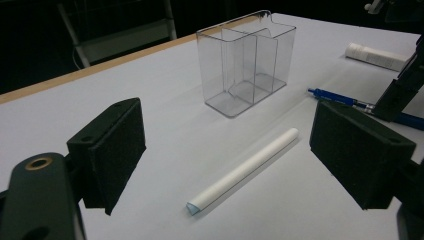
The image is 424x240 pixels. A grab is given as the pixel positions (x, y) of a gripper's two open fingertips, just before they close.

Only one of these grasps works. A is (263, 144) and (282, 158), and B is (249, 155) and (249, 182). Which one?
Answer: A

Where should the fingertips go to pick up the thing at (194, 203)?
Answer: [[238, 158], [262, 178]]

